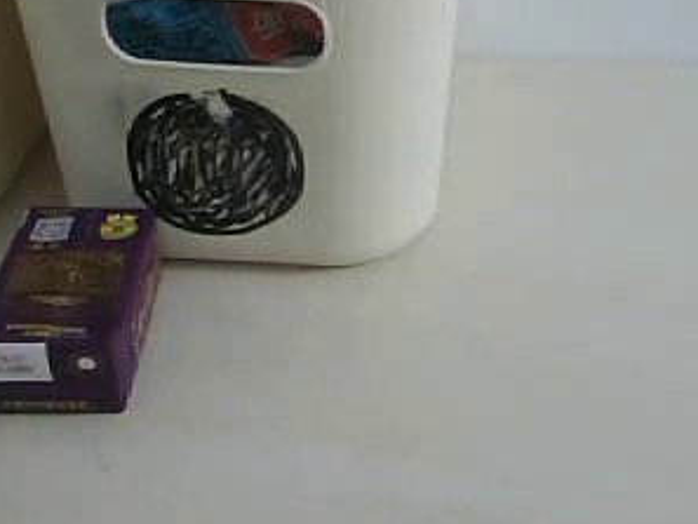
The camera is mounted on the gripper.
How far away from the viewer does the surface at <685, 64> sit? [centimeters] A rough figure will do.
64
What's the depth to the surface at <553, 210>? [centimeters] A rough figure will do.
52
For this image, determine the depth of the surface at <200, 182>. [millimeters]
455
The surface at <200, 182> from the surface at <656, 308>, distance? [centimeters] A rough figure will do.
18
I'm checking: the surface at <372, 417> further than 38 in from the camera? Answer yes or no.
No.
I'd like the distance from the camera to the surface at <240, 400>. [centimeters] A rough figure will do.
41
